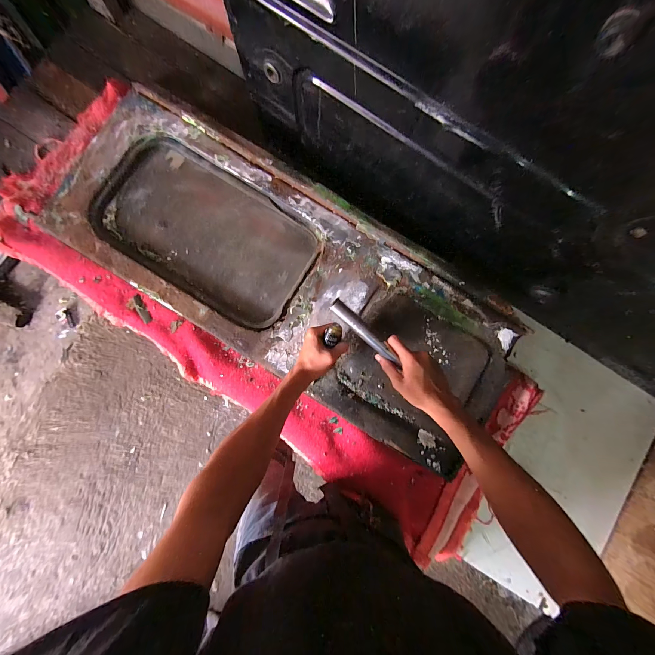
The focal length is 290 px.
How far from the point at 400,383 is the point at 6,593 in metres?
1.815

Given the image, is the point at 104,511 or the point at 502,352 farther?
the point at 104,511

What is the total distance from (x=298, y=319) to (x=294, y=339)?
4.2cm

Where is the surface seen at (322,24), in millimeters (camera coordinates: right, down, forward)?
(-7, -393, 377)

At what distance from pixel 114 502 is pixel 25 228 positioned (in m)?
1.123

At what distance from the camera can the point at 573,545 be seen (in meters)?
0.326

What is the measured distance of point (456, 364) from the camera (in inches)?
24.01

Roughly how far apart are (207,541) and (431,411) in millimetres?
330

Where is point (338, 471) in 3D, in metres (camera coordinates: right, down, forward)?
(0.025, 0.311, 0.627)

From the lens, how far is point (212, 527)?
30.6cm

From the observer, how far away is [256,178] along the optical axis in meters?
0.617

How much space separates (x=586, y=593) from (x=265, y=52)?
2.674 feet

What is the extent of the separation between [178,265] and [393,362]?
48.1 cm

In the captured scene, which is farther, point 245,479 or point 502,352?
point 502,352

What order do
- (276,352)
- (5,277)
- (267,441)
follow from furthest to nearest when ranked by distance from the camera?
(5,277)
(276,352)
(267,441)

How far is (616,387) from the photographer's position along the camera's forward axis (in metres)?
0.703

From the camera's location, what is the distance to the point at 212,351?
0.638m

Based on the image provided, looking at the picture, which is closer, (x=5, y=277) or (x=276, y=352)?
(x=276, y=352)

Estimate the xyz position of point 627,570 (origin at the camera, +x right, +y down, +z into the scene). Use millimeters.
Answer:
(616, 499, 595)

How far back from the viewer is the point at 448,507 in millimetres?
621

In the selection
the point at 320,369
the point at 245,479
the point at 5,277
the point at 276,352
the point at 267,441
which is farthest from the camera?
the point at 5,277

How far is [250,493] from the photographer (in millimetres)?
381

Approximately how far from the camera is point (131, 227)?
0.613m
